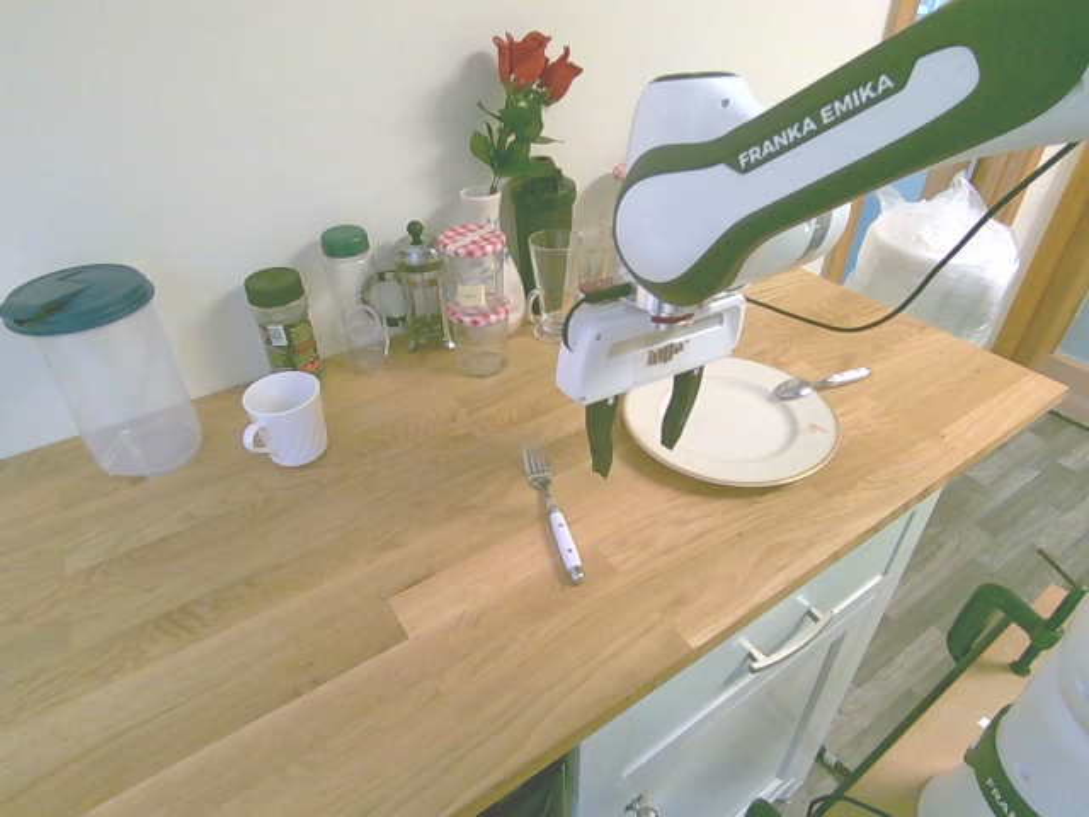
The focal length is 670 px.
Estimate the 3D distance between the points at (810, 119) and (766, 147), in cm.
2.5
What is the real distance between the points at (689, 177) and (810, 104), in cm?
7.3
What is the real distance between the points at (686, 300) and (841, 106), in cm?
13.8
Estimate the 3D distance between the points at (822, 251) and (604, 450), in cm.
26.0
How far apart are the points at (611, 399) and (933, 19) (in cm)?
36.3
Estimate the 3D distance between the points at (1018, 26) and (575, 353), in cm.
34.0
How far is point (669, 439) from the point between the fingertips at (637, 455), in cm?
4.1
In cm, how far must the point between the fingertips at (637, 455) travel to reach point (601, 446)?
6.1
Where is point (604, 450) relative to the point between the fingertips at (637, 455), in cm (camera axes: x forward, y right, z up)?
-4.8, -3.7, 0.8
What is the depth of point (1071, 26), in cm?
26.1
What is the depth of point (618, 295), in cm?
54.8
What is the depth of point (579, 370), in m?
0.55
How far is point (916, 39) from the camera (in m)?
0.29
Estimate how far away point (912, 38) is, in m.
0.29
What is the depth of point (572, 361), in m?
0.55
